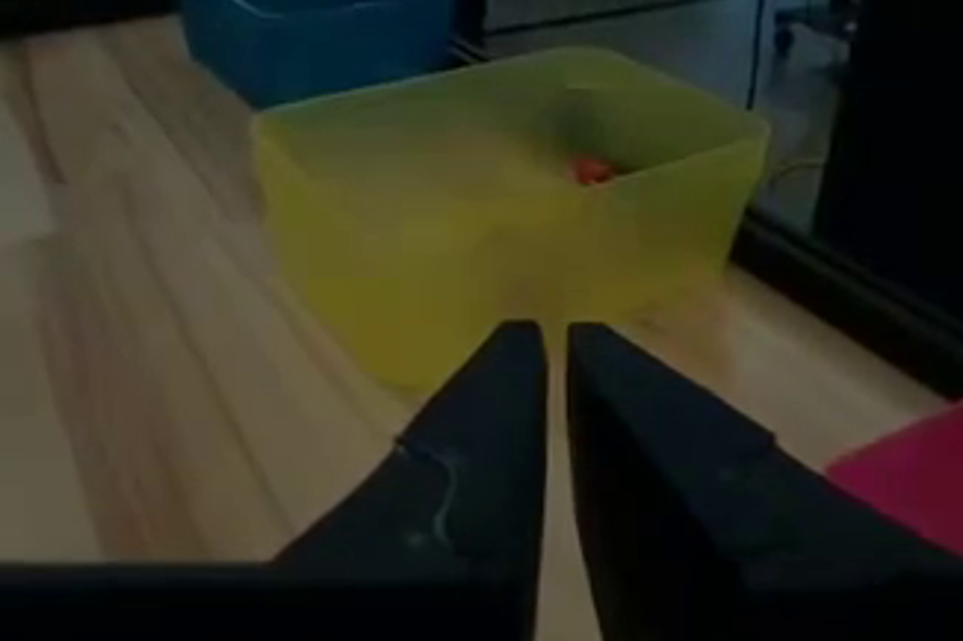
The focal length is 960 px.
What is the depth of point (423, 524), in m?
0.06
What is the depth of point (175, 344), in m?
0.36
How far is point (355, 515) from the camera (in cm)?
6.4
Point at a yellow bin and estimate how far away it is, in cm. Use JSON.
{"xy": [444, 163], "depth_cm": 43.9}
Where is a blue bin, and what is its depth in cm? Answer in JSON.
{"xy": [302, 45], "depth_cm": 52.6}
